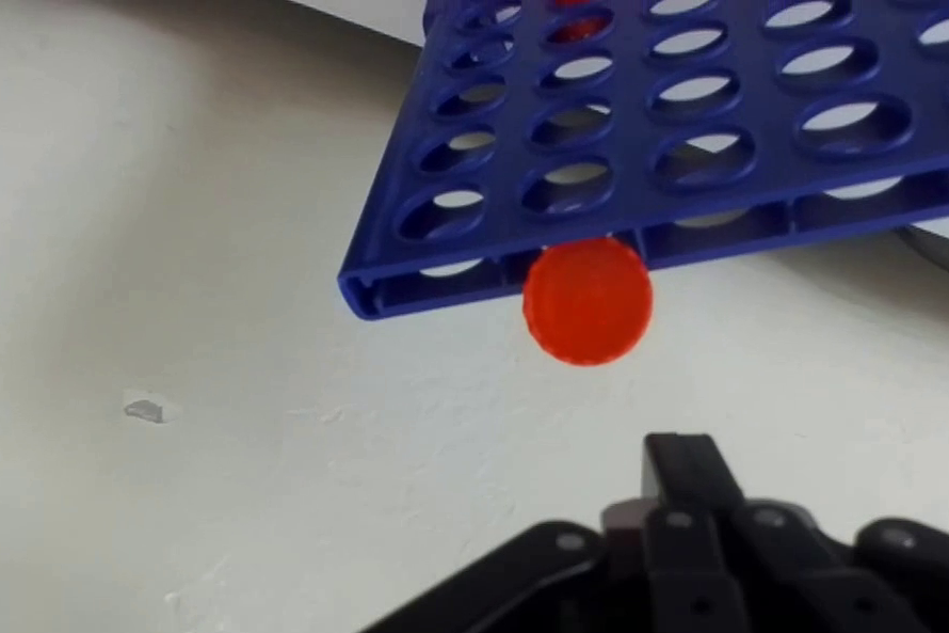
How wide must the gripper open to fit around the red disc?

The breadth of the red disc is about 31 millimetres.

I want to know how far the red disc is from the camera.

From the lens, the red disc is about 188 millimetres away.

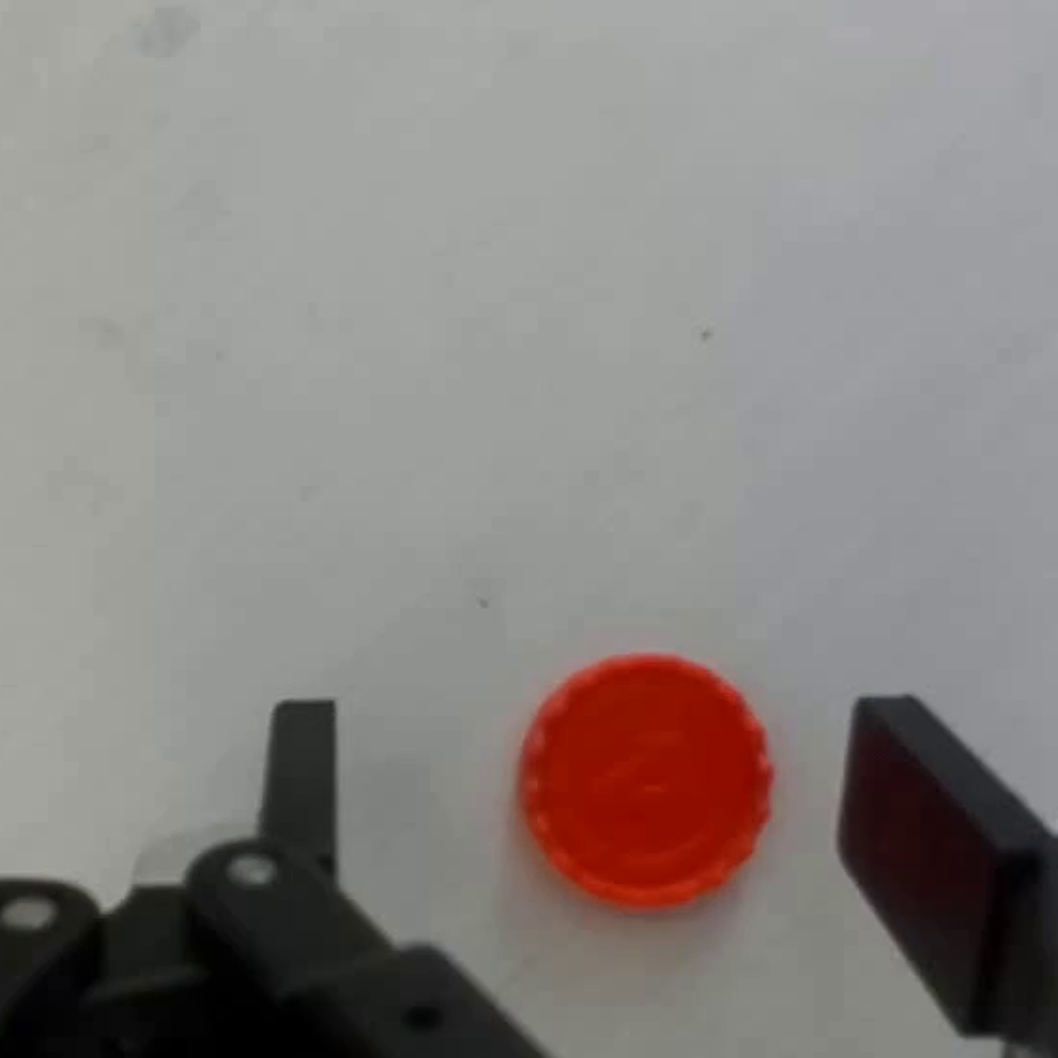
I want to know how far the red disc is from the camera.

From the lens, the red disc is about 178 millimetres away.

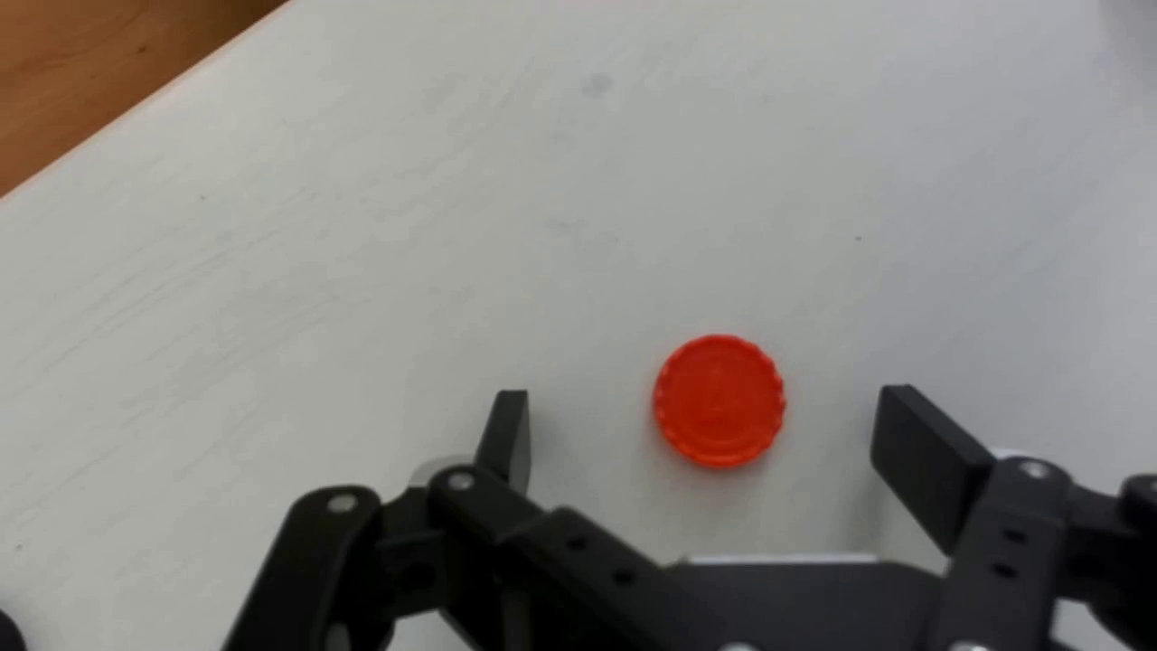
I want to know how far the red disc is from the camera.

From the lens, the red disc is about 162 millimetres away.

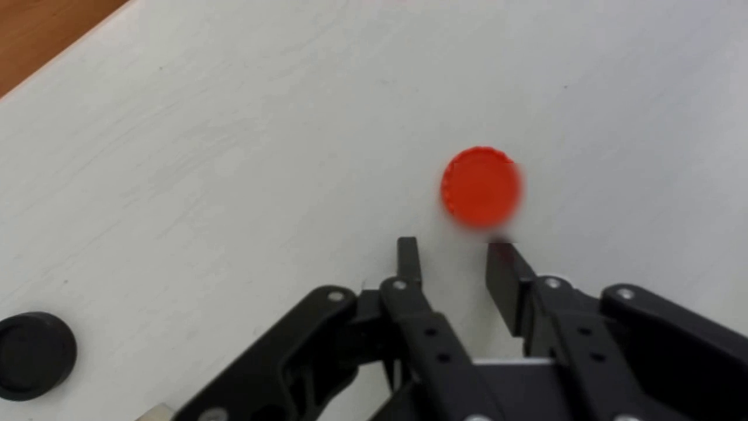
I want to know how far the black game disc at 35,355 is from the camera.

From the lens, the black game disc at 35,355 is about 158 millimetres away.

